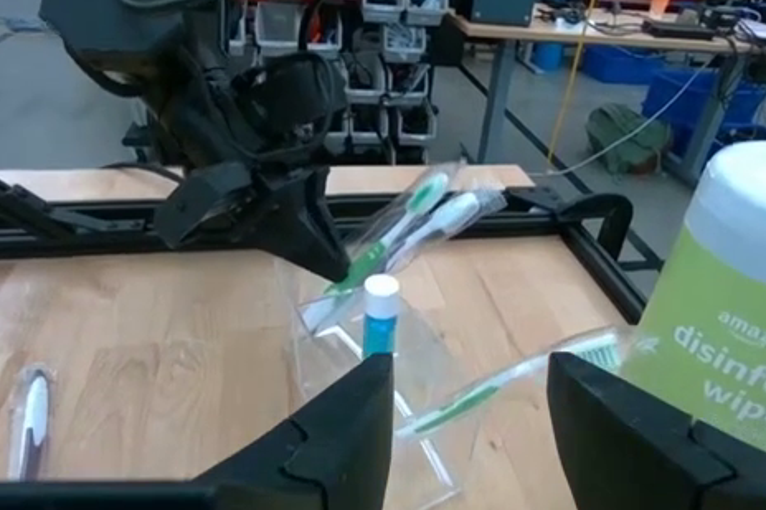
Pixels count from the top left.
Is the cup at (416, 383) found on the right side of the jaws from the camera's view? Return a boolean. false
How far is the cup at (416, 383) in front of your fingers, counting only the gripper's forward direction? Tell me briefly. About 0.253 m.
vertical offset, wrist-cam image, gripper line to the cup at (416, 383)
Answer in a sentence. That's 0.158 m down, gripper frame.
